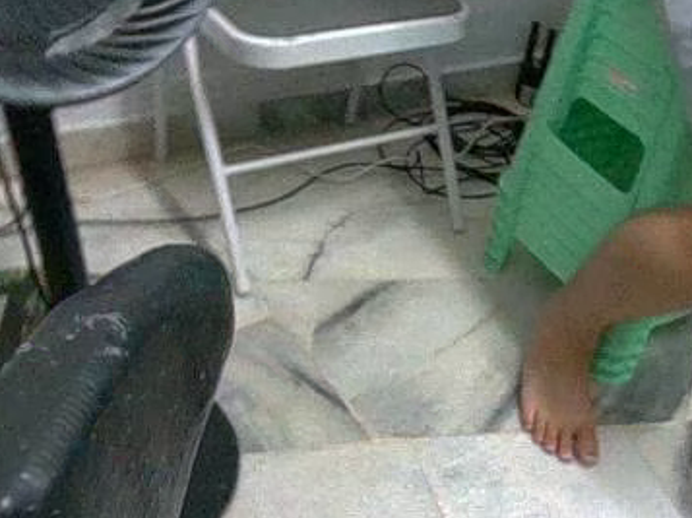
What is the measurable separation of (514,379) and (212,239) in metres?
0.520

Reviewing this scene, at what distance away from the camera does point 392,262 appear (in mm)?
1254

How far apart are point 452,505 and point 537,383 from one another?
0.648ft

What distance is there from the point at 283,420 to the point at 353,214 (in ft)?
1.444

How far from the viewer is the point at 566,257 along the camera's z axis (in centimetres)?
110.2

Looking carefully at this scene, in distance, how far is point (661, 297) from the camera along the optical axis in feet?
2.649

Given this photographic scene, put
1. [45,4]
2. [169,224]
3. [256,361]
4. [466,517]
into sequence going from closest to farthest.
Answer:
[45,4], [466,517], [256,361], [169,224]

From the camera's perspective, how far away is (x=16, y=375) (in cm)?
6.8

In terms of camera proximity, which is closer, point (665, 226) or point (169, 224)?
point (665, 226)

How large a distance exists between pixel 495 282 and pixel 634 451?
345 millimetres

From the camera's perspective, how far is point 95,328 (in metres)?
0.074

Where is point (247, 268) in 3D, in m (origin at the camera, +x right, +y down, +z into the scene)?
(-0.149, 0.015, 1.225)

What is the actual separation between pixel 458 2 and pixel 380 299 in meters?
0.455

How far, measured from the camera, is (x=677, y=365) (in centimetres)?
110.3

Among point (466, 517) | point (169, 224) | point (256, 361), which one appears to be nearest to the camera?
point (466, 517)

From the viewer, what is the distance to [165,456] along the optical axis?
83 millimetres

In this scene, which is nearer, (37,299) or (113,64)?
(113,64)

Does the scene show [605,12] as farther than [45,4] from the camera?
Yes

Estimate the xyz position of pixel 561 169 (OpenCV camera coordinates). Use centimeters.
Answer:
(29.8, -12.3, 107.0)

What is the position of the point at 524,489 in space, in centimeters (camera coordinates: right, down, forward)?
(21.8, 28.3, 95.4)

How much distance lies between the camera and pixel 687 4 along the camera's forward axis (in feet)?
2.439

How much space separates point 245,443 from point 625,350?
0.513 metres

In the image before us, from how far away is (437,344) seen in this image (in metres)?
1.128
